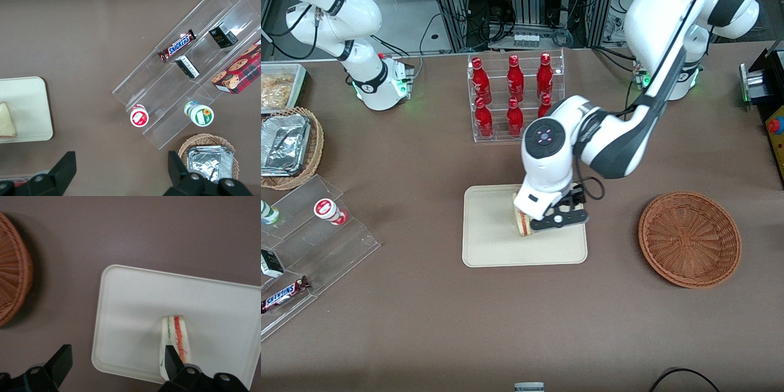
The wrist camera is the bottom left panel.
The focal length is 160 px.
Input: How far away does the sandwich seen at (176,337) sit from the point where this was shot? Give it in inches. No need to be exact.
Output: About 13 in
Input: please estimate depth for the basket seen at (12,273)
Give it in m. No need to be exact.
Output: About 0.38 m
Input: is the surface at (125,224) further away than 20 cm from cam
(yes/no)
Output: Yes
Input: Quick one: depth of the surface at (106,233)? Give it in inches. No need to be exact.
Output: About 14 in
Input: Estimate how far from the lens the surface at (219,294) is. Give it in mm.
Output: About 348 mm
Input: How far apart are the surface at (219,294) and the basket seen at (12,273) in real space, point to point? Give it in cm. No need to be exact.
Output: About 48 cm
